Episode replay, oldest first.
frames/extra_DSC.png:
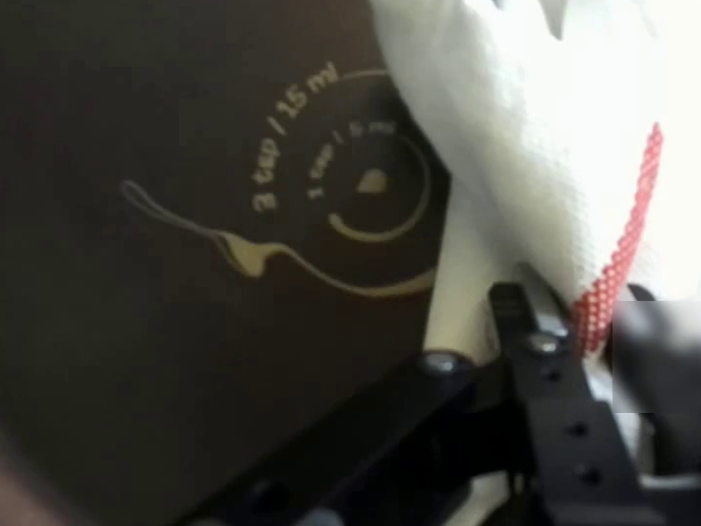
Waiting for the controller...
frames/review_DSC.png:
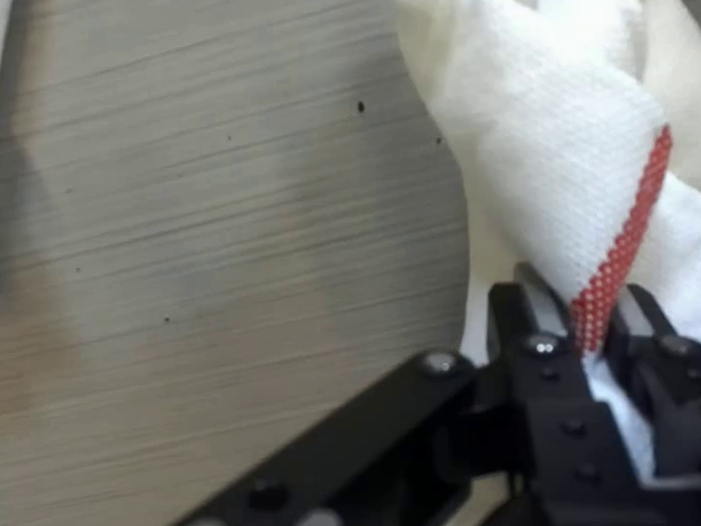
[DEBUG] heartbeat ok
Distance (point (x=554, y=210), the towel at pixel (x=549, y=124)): 1.7 cm.
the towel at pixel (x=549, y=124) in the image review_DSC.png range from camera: 13.6 cm.
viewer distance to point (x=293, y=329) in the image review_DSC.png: 25.0 cm.
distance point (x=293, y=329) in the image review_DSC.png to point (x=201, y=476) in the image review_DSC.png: 7.7 cm.
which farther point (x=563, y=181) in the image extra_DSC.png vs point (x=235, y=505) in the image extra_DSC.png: Point (x=563, y=181) in the image extra_DSC.png.
